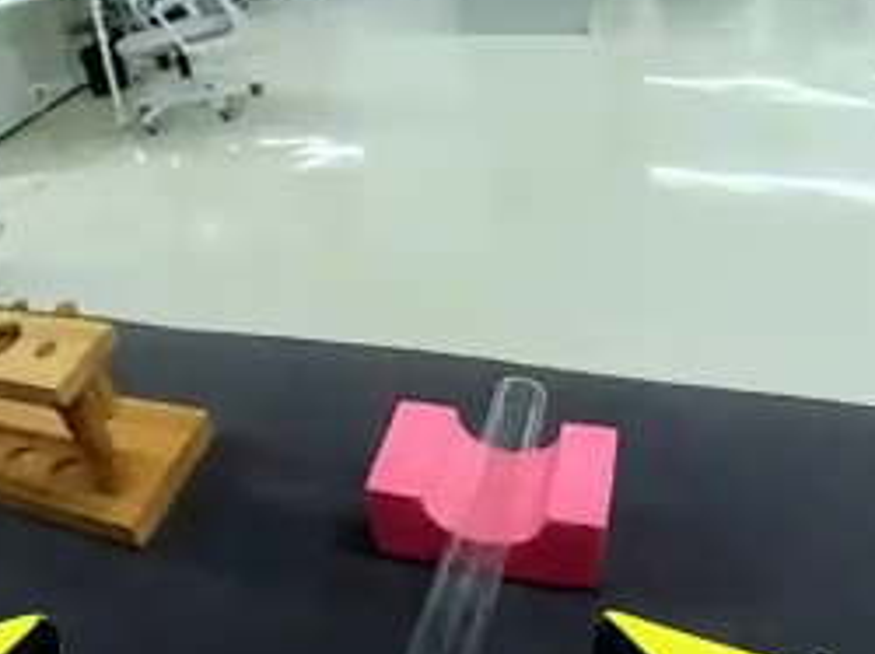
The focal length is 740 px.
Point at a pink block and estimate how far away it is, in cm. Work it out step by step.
Location: (551, 515)
Endpoints: (370, 478), (606, 510)
Span in the image = sqrt((606 - 370)**2 + (510 - 478)**2) = 238 px
Actual span ~ 7.7 cm
Distance from the camera = focal length * actual span / span in the image = 740 * 7.7 / 238 = 23.9 cm
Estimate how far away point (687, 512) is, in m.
0.253
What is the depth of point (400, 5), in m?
4.295
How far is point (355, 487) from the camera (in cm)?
28.9
